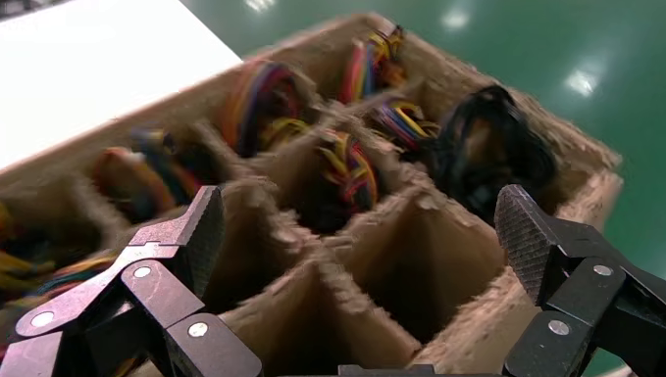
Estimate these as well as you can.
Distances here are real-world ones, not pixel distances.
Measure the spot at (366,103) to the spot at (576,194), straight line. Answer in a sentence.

The actual distance between the spot at (366,103) and the spot at (576,194) is close to 177 mm.

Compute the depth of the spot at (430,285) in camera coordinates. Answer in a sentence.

From where the picture was taken, the spot at (430,285) is about 349 mm away.

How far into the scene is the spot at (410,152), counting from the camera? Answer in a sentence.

The camera's distance to the spot at (410,152) comes out to 341 mm.

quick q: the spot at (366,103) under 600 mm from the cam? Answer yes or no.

yes

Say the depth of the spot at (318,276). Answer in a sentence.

The spot at (318,276) sits 264 mm from the camera.

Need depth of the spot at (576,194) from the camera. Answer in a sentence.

Looking through the camera, the spot at (576,194) is about 323 mm away.

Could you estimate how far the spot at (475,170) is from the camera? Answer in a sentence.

The range from the camera to the spot at (475,170) is 338 mm.

